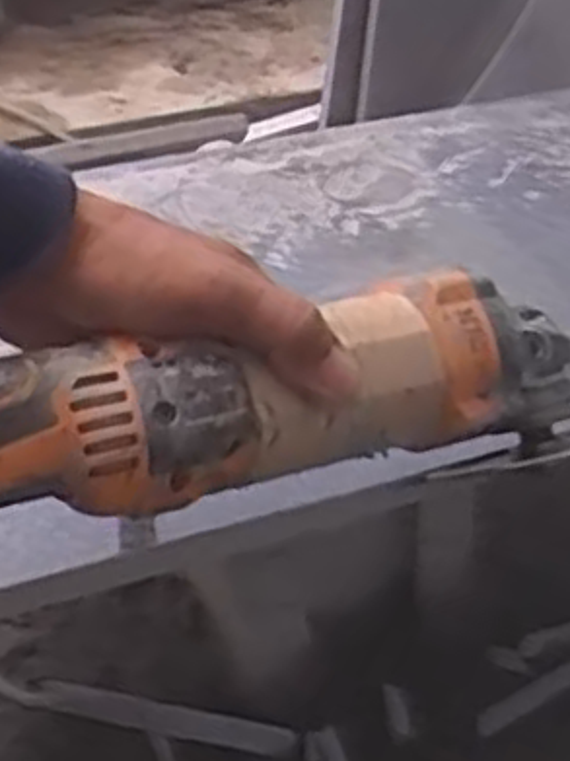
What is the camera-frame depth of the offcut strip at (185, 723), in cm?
67.3
